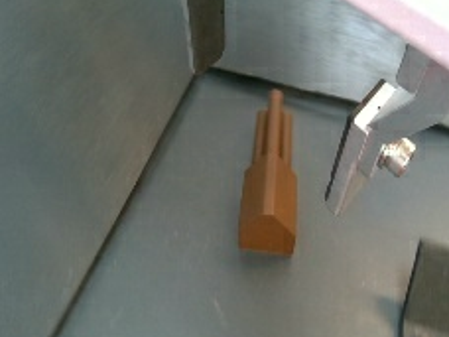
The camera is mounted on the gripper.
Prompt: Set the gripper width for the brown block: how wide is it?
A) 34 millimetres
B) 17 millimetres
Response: A)

